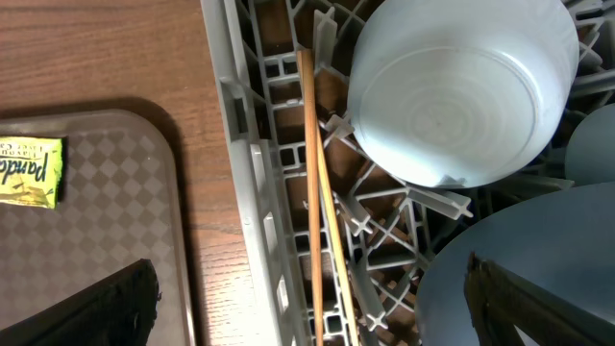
The straight-line distance between the gripper tips and the brown serving tray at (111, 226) is 22.8 cm.
Compared with the fingertips, the yellow-green packet sits off to the side by 22.1 cm to the left.
In the gripper's forward direction, the gap from the tips to the yellow-green packet measures 15.8 cm.
